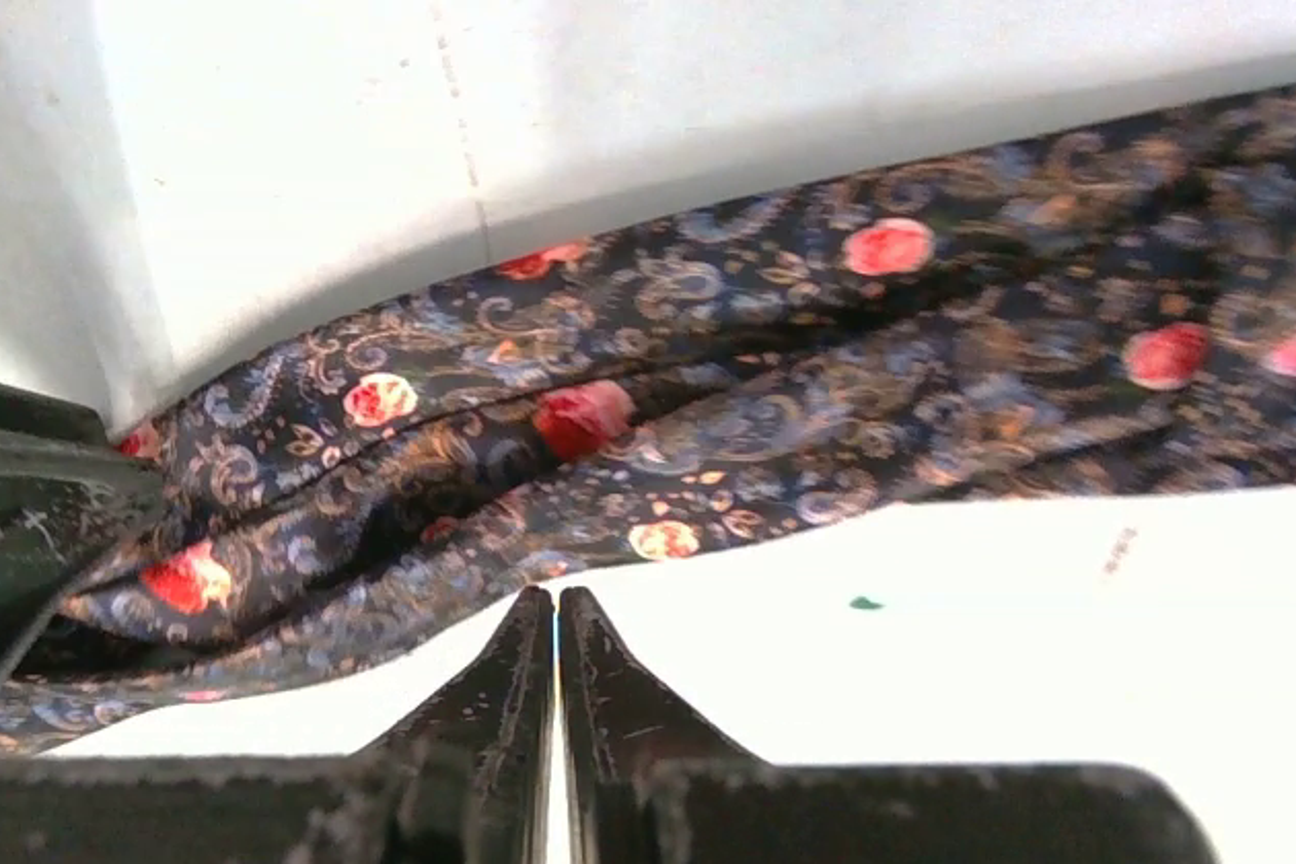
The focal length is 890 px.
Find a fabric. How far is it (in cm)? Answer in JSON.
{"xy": [1078, 313], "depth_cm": 13.5}
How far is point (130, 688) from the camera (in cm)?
18.7
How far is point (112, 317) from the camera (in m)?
0.164
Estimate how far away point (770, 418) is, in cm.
15.4
